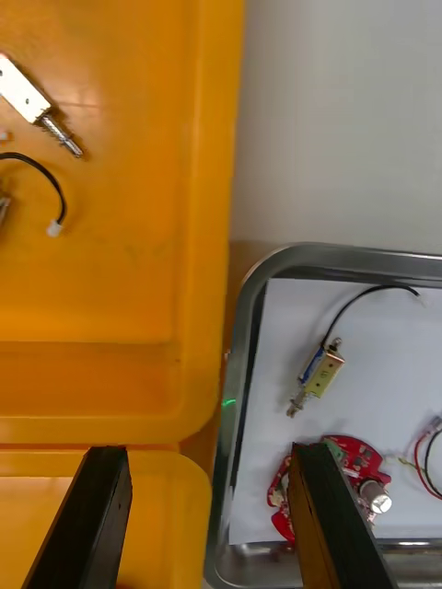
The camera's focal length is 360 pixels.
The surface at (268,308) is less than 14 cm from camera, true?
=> no
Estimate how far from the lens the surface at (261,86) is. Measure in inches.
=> 7.5
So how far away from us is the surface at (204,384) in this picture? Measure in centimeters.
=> 16.2
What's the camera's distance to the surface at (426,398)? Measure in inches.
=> 10.1
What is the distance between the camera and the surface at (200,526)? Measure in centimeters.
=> 18.5
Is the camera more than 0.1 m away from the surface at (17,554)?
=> yes
